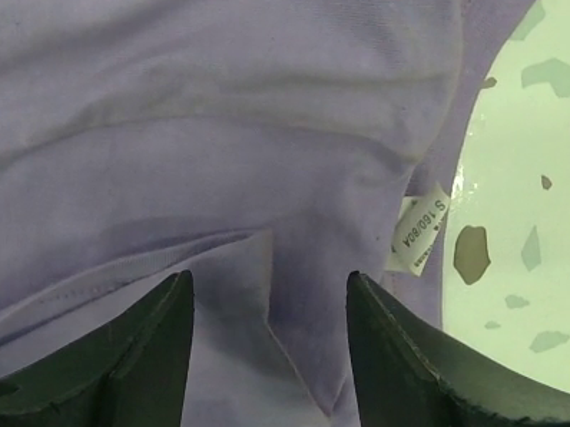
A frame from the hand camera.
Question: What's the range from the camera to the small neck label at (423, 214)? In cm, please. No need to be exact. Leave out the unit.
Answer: 16

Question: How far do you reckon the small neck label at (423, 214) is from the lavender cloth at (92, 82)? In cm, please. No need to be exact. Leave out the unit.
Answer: 10

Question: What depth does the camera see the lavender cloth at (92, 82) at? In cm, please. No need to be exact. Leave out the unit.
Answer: 15

